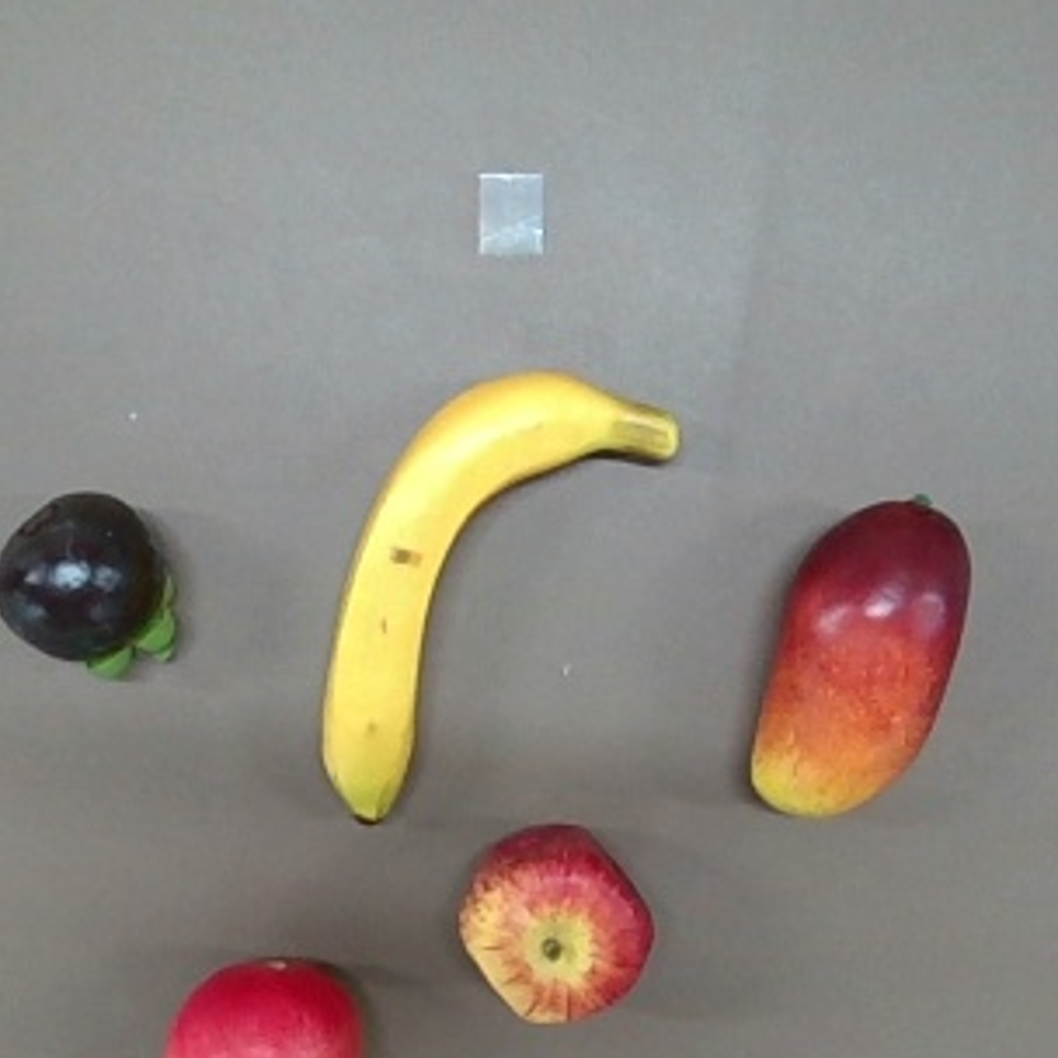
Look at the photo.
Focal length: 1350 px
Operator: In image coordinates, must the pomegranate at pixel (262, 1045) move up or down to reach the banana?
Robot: up
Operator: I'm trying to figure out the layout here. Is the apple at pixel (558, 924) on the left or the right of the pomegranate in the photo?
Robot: right
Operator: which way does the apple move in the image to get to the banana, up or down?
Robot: up
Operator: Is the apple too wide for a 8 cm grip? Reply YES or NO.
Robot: NO
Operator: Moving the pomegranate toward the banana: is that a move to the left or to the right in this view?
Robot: right
